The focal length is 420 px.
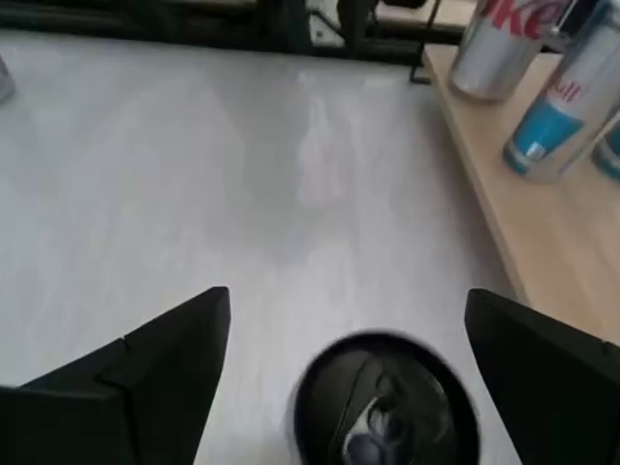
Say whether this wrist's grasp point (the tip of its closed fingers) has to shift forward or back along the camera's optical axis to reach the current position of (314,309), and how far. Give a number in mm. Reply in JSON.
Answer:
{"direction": "forward", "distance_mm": 202}

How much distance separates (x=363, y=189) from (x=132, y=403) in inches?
13.42

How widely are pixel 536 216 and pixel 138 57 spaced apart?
1.396 feet

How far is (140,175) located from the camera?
0.362m

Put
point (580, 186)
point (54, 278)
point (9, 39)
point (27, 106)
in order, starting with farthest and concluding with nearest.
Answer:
point (9, 39) → point (27, 106) → point (580, 186) → point (54, 278)

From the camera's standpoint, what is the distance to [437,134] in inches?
17.49

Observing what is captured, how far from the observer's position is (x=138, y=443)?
6.3cm

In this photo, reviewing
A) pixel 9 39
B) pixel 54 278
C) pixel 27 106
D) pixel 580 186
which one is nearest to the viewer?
pixel 54 278

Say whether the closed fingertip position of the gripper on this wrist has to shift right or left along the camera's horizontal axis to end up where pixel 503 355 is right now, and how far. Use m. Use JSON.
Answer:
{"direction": "right", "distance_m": 0.030}

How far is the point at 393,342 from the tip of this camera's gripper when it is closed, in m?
0.031

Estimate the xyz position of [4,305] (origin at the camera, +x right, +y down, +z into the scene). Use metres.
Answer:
(-0.206, 0.049, 0.282)

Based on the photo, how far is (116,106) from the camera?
1.339 ft

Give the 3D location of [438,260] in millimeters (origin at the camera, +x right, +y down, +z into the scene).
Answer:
(107, 23, 350)

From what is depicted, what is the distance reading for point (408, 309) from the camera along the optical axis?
32.1 centimetres

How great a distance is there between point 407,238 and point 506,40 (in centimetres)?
18.3

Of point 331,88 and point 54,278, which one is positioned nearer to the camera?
point 54,278

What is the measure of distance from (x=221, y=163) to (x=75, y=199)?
0.123 metres

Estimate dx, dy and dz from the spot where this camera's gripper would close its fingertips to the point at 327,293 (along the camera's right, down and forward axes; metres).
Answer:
(0.002, 0.028, 0.211)

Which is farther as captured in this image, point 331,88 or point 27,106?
point 331,88

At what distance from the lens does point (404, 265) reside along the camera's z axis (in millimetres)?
343

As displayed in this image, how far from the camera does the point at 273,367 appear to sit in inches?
11.13

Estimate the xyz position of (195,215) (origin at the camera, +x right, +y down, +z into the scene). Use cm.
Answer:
(-9.3, -1.4, 34.6)

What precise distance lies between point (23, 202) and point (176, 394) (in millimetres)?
331

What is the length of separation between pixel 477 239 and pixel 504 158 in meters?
0.073

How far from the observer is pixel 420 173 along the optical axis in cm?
40.7

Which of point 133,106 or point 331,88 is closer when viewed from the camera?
point 133,106

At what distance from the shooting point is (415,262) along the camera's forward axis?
0.346 m
